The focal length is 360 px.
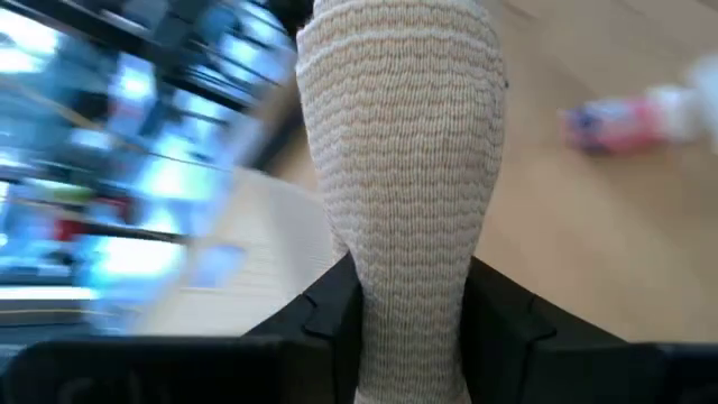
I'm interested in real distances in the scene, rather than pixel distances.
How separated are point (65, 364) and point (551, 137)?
39.3 centimetres

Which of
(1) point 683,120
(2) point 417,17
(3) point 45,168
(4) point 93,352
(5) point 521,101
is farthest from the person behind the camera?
(3) point 45,168

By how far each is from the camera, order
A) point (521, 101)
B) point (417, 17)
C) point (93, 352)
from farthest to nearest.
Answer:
point (521, 101)
point (417, 17)
point (93, 352)

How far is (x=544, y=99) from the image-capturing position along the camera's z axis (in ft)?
1.20

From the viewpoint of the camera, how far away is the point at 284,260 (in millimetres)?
250

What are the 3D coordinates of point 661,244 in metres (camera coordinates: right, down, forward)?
(0.236, 0.031, 0.283)

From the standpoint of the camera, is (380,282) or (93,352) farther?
(380,282)

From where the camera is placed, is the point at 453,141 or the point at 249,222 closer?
the point at 453,141

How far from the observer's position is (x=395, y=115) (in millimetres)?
77

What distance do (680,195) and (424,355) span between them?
308 millimetres

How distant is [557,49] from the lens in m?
0.37

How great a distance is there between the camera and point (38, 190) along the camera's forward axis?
1904 mm

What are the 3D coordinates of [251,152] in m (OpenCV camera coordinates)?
(-0.212, -0.102, 0.698)

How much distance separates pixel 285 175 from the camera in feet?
2.03

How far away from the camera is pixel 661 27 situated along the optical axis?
1.021 ft

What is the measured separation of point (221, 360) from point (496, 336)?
0.170 feet

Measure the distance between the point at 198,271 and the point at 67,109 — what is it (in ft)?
8.25

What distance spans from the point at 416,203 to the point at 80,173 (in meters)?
2.55

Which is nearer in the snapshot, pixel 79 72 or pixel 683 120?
pixel 683 120

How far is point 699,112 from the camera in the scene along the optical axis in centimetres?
28.3

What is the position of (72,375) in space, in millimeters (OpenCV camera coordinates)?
(-30, 17, 37)

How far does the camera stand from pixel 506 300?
0.07 meters

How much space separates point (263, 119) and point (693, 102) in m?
0.62
